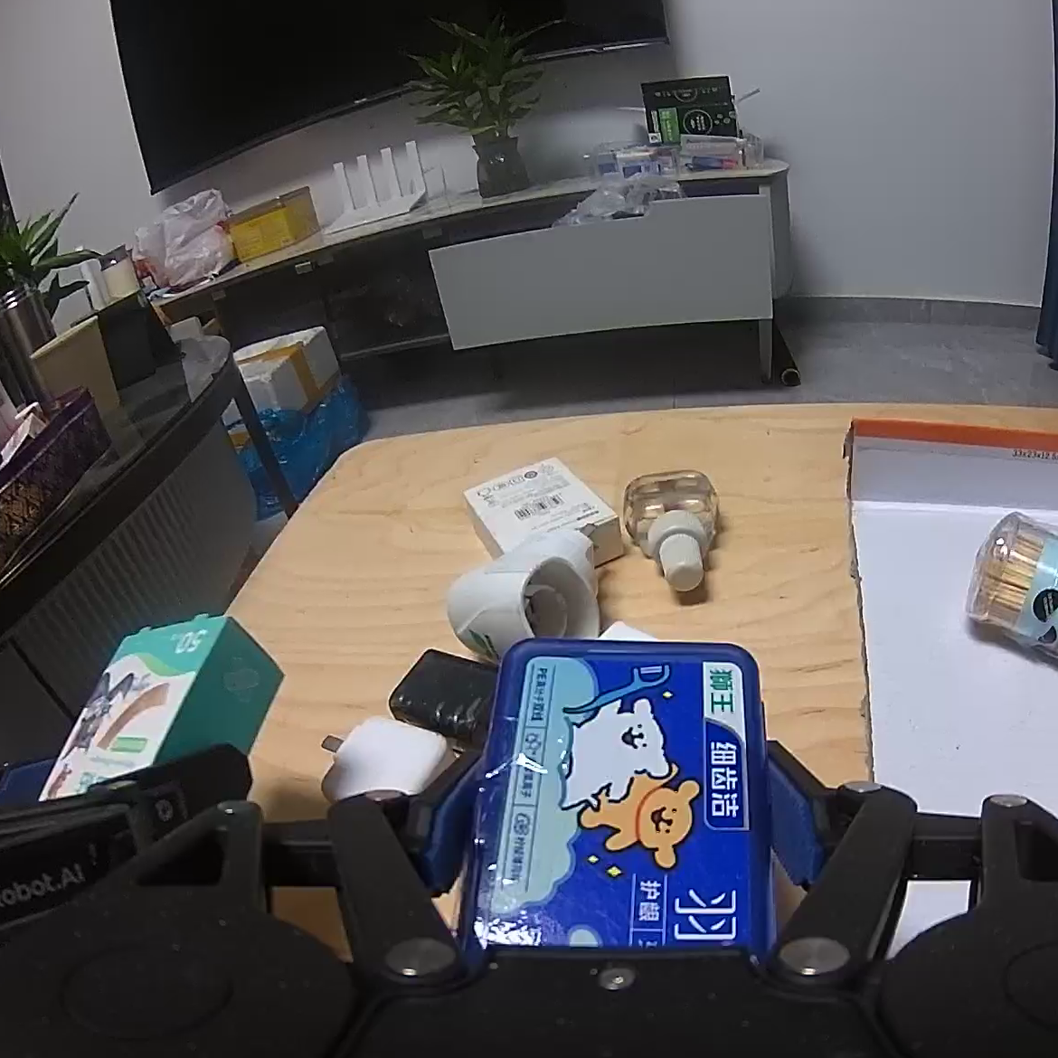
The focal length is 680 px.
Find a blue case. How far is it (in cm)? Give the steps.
Pixel: (624, 788)
Endpoints: (479, 789), (766, 801)
Apparent span = √((766 − 479)² + (801 − 789)²) = 287 px
Actual span ≈ 4.8 cm
Distance from the camera = focal length × actual span ÷ apparent span = 680 × 4.8 ÷ 287 = 11.4 cm
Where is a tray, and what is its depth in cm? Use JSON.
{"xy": [1036, 726], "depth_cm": 22.4}
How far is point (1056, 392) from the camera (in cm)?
119.7
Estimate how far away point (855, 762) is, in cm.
23.2
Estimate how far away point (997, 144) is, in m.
1.120
